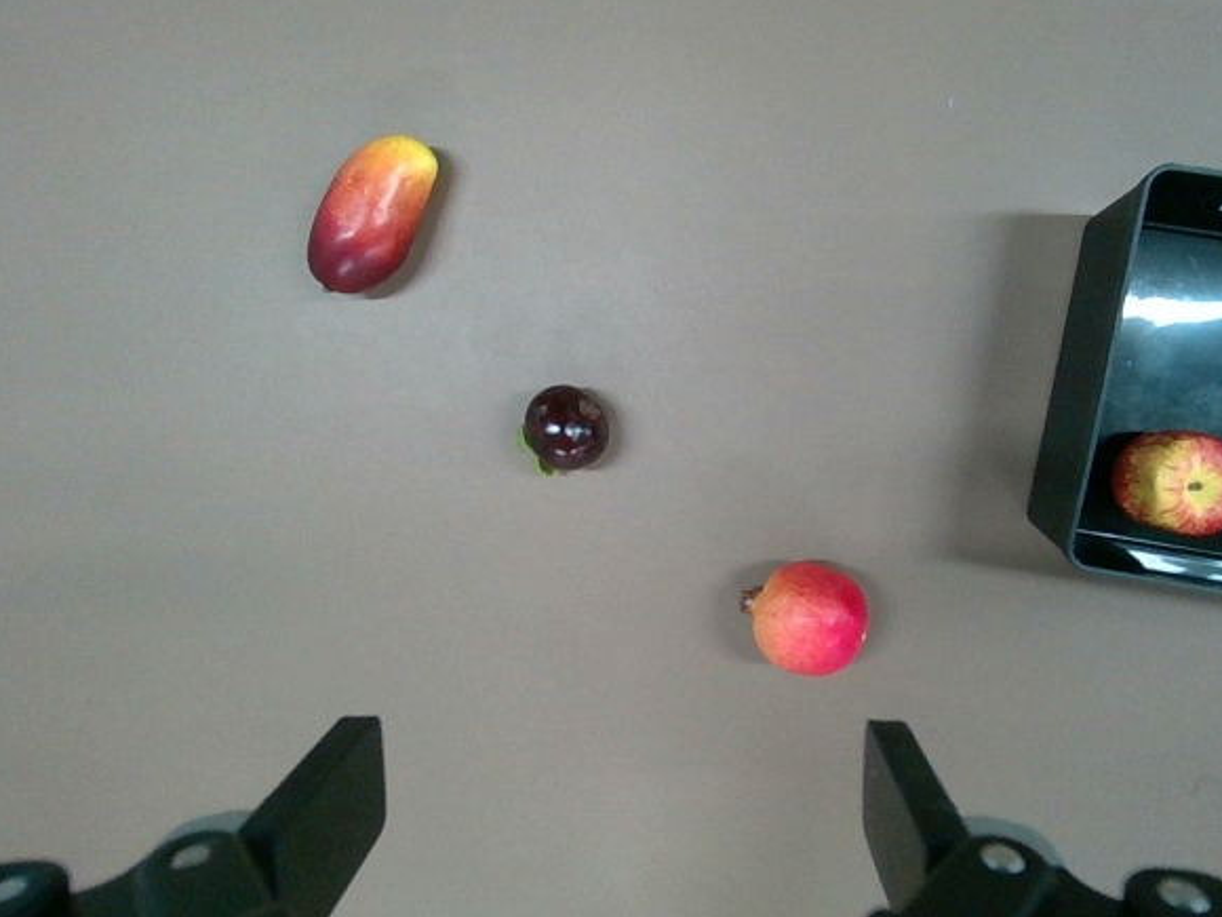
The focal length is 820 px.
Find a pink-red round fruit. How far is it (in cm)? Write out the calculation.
Position in the image: (810, 618)
Edges: (754, 641), (864, 596)
Apparent size = √((864 − 754)² + (641 − 596)²) = 119 px
True size ≈ 8.1 cm
Depth = focal length × true size ÷ apparent size = 820 × 8.1 ÷ 119 = 55.8 cm
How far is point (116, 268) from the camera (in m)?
0.627
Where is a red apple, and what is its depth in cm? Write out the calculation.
Position in the image: (1178, 485)
Edges: (1181, 433), (1181, 534)
Apparent size = 534 − 433 = 101 px
True size ≈ 6.5 cm
Depth = focal length × true size ÷ apparent size = 820 × 6.5 ÷ 101 = 52.8 cm
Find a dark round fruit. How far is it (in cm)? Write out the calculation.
Position in the image: (565, 426)
Edges: (523, 428), (609, 428)
Apparent size = 609 − 523 = 86 px
True size ≈ 6.0 cm
Depth = focal length × true size ÷ apparent size = 820 × 6.0 ÷ 86 = 57.2 cm
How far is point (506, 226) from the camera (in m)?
0.598
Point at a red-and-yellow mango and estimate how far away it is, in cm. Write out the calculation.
Position in the image: (373, 213)
Edges: (337, 292), (405, 135)
Apparent size = √((405 − 337)² + (292 − 135)²) = 171 px
True size ≈ 11.9 cm
Depth = focal length × true size ÷ apparent size = 820 × 11.9 ÷ 171 = 57.1 cm
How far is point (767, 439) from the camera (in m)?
0.599
